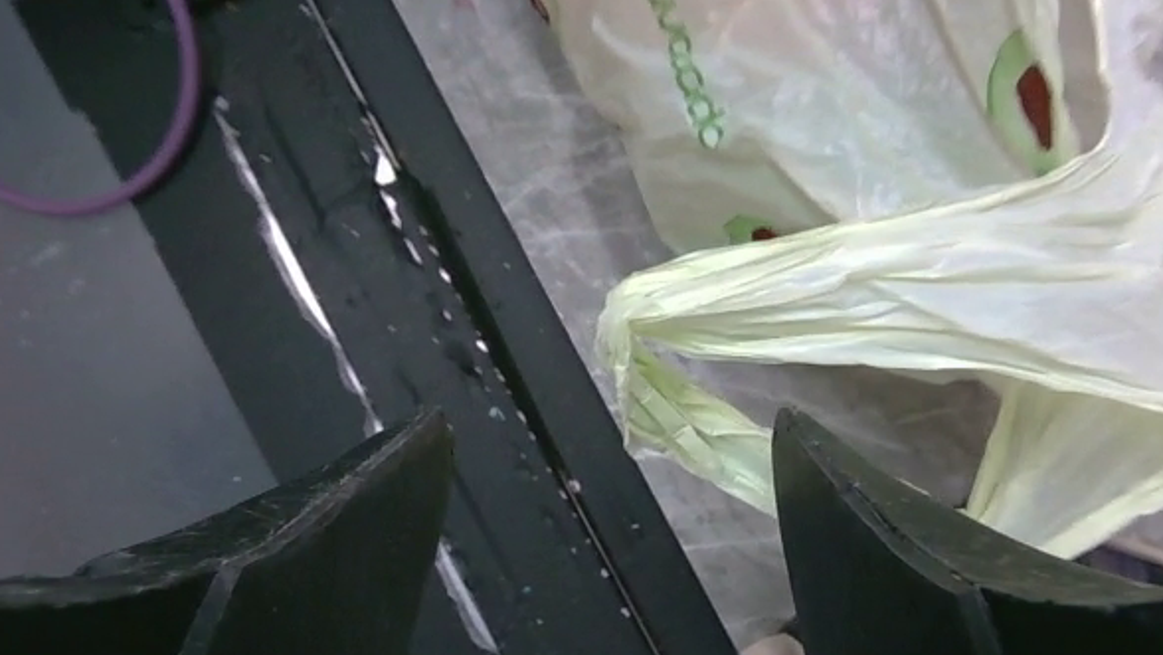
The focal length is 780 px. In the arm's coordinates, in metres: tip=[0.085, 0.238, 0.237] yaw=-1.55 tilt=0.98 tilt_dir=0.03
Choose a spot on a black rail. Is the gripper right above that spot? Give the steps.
Black rail: at (523, 396)
Going straight down, the gripper lands at: (635, 419)
Error right in the image: about -0.054 m
Error up in the image: about 0.010 m
Image right, in the arm's axes = (cos(yaw), sin(yaw)) = (cos(-1.55), sin(-1.55)) = (0.021, -1.000)
Image up, in the arm's axes = (-sin(yaw), cos(yaw)) = (1.000, 0.021)
Move = error right * image right + error up * image up = -0.054 * (0.021, -1.000) + 0.010 * (1.000, 0.021) = (0.009, 0.054) m
New position = tip + move = (0.085, 0.238) + (0.009, 0.054) = (0.094, 0.292) m
Length of the move = sqrt(0.009^2 + 0.054^2) = 0.055 m
Lined up (within 0.02 m)? 0.055 >= 0.02, so no
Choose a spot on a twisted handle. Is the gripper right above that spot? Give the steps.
Twisted handle: at (780, 307)
Going straight down, the gripper lands at: (635, 419)
Error right in the image: about 0.033 m
Error up in the image: about 0.023 m
Image right, in the arm's axes = (cos(yaw), sin(yaw)) = (cos(-1.55), sin(-1.55)) = (0.021, -1.000)
Image up, in the arm's axes = (-sin(yaw), cos(yaw)) = (1.000, 0.021)
Move = error right * image right + error up * image up = 0.033 * (0.021, -1.000) + 0.023 * (1.000, 0.021) = (0.024, -0.033) m
New position = tip + move = (0.085, 0.238) + (0.024, -0.033) = (0.109, 0.205) m
Length of the move = sqrt(0.024^2 + (-0.033)^2) = 0.041 m
Lined up (within 0.02 m)? 0.041 >= 0.02, so no
